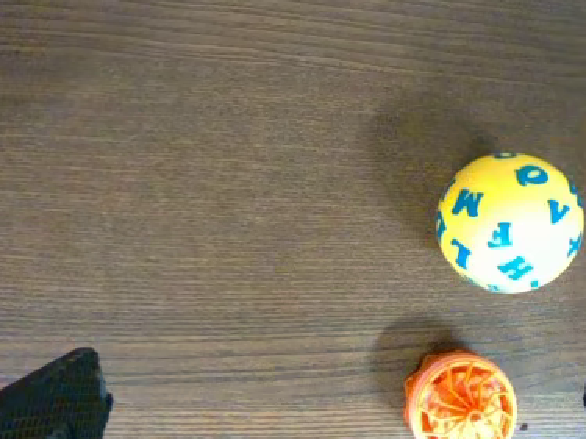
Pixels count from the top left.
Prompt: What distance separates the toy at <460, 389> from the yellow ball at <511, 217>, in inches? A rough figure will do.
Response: 3 inches

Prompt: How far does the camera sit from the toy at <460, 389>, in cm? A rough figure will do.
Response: About 24 centimetres from the camera.

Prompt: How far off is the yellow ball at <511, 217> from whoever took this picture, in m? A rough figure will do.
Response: 0.21 metres or so.

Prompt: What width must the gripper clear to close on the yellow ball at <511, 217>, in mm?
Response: Something like 63 millimetres.

